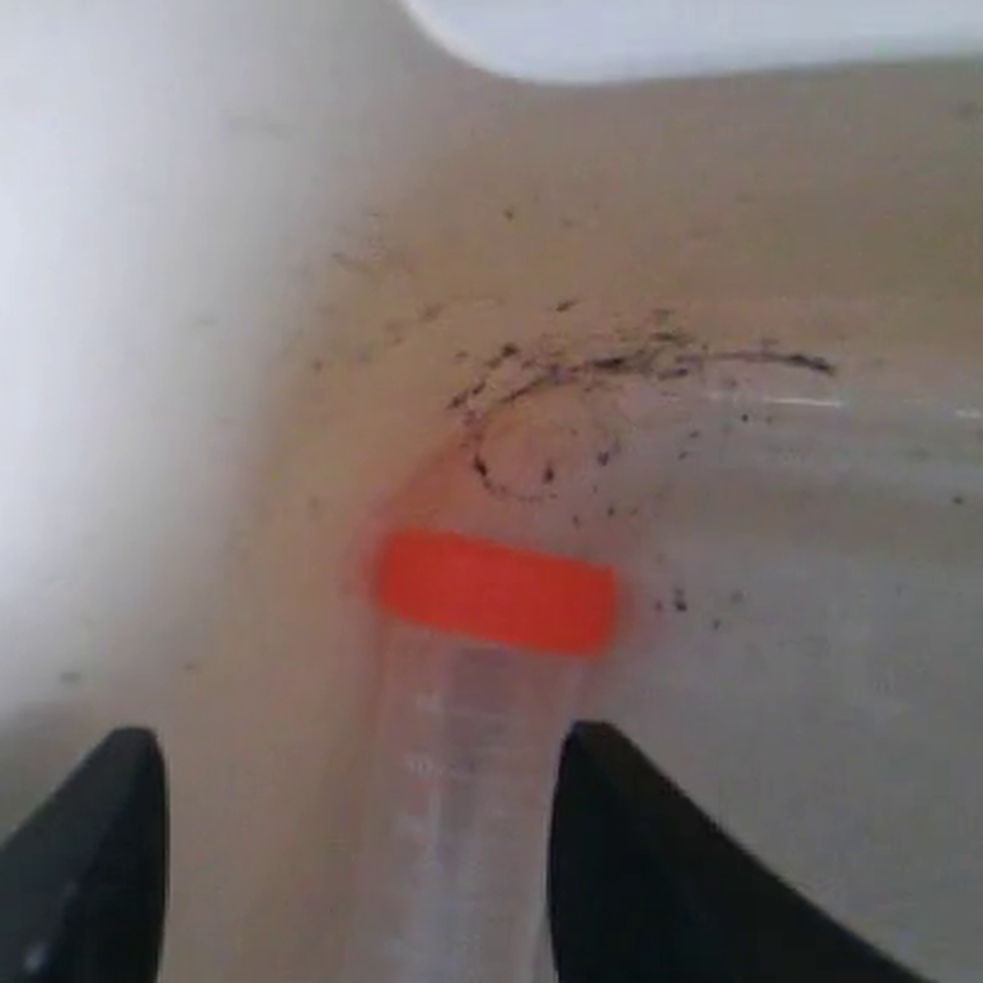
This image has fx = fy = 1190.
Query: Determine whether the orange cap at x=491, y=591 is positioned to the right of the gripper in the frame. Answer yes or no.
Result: yes
